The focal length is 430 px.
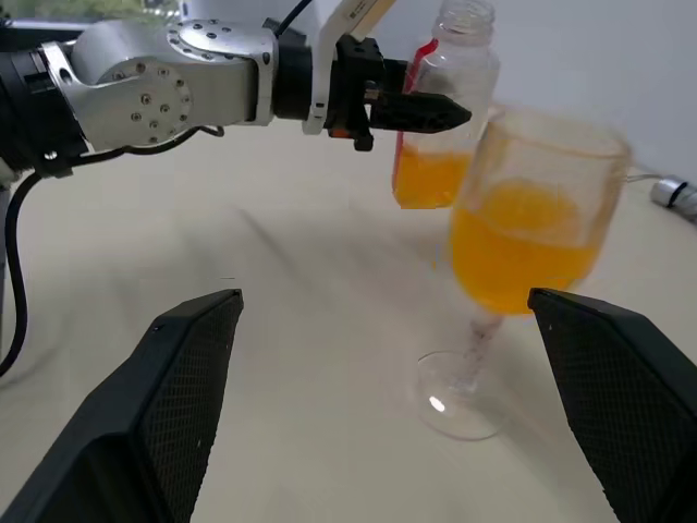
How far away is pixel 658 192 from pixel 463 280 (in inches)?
18.22

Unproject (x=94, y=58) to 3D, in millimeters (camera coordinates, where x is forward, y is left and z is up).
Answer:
(221, 131, 107)

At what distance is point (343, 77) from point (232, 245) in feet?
0.596

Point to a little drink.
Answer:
(430,178)

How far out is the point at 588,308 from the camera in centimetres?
8.3

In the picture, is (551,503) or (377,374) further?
(377,374)

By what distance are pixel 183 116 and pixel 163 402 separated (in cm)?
23.1

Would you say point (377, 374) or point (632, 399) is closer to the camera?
point (632, 399)

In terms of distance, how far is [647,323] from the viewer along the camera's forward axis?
0.247 ft

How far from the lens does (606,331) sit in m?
0.076

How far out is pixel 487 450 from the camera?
24.4cm

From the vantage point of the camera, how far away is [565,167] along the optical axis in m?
0.169

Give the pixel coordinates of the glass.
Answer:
(523, 241)

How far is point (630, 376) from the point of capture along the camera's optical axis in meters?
0.069

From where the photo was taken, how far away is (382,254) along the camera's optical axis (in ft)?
1.285

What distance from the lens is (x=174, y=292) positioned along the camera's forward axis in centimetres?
32.6

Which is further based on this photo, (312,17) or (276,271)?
(276,271)

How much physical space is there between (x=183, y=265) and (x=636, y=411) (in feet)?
1.106

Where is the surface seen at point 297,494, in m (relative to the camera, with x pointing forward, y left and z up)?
(0.213, 0.023, -0.116)
